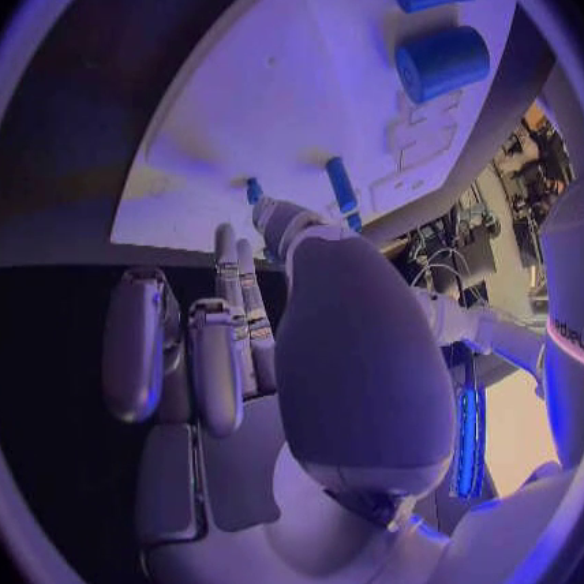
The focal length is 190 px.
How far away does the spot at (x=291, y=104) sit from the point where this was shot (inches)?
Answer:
3.8
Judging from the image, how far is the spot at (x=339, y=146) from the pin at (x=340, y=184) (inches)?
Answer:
1.5
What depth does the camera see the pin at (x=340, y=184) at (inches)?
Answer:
5.4
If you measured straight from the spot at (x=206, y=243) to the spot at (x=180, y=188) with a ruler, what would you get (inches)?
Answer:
4.1
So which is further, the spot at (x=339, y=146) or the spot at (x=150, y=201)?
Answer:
spot at (x=339, y=146)
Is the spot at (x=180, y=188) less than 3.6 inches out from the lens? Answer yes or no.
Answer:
no
